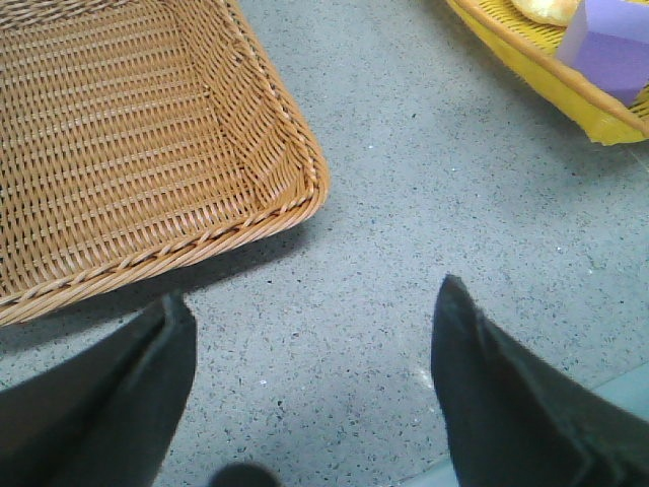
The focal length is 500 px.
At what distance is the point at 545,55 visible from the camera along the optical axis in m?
0.362

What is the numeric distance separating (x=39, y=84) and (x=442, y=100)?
33.3cm

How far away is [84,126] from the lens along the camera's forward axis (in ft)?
1.244

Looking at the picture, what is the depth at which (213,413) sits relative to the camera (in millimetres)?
285

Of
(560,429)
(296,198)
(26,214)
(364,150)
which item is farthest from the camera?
(364,150)

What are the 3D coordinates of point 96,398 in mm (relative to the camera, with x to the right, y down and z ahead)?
(-33, 25, 72)

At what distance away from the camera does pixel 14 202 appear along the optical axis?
1.109 feet

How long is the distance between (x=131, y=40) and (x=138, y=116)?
94 millimetres

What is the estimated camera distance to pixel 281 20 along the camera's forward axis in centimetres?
48.8

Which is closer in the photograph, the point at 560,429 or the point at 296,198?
the point at 560,429

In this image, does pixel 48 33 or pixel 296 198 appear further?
pixel 48 33

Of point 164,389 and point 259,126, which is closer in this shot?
point 164,389

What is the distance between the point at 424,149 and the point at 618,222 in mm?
153

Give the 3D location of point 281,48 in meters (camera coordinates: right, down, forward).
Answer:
(-0.041, -0.161, 0.465)

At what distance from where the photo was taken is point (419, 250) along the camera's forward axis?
35.3cm

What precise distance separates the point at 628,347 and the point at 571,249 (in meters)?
0.074

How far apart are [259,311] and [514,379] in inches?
9.94

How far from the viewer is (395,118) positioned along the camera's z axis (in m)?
0.423

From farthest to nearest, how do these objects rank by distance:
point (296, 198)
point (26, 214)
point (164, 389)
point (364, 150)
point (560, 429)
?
point (364, 150), point (26, 214), point (296, 198), point (164, 389), point (560, 429)

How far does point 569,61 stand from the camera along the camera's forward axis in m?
0.398

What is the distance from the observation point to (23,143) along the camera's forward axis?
36.5 centimetres

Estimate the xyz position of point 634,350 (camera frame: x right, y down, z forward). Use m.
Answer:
(0.198, 0.083, 0.321)
